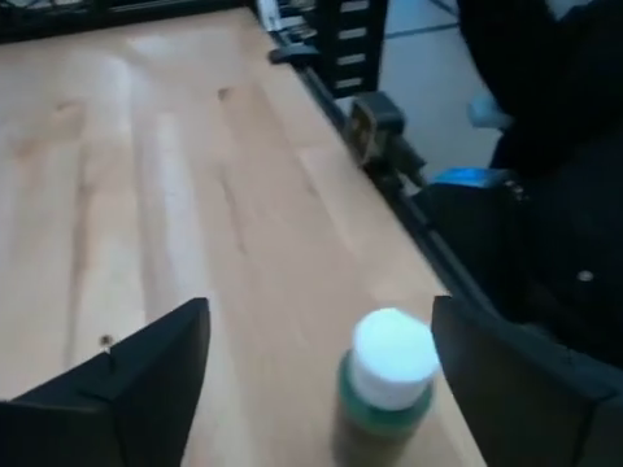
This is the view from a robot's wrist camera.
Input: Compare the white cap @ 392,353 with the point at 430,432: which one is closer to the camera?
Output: The white cap @ 392,353, by the look of it.
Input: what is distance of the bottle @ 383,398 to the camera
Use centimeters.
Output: Roughly 13.1 centimeters from the viewpoint.
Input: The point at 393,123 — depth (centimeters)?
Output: I'd say 31.4 centimeters.
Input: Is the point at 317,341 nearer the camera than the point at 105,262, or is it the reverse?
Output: That would be the point at 317,341.
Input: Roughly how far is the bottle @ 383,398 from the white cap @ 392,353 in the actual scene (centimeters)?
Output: The distance is about 1.5 centimeters.
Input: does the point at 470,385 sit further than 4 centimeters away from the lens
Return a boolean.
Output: True
